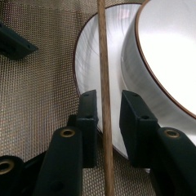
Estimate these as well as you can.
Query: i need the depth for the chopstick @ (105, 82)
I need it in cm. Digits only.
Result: 11.1
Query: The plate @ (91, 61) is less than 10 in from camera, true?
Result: Yes
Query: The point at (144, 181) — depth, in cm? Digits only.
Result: 15.5
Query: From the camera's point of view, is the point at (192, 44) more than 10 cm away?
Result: Yes
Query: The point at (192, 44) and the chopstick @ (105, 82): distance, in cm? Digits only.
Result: 9.8
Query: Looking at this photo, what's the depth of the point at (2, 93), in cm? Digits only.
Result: 14.6
